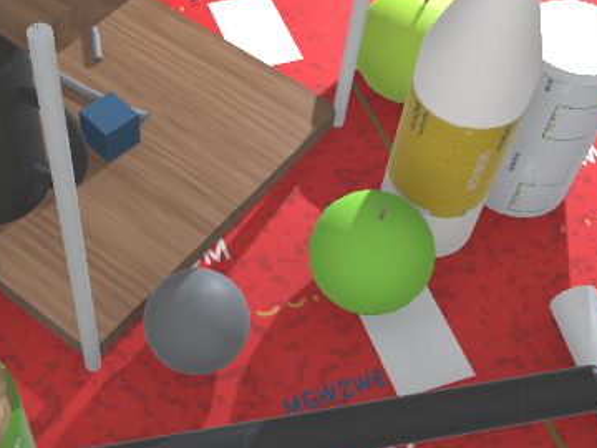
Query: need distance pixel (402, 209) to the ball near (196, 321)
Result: 0.128 m.
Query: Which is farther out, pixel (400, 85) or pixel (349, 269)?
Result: Pixel (400, 85).
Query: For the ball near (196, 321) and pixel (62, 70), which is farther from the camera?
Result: Pixel (62, 70).
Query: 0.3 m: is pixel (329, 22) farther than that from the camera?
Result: Yep.
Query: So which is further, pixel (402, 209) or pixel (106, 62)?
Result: Pixel (106, 62).
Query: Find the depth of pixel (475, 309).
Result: 0.551 m.
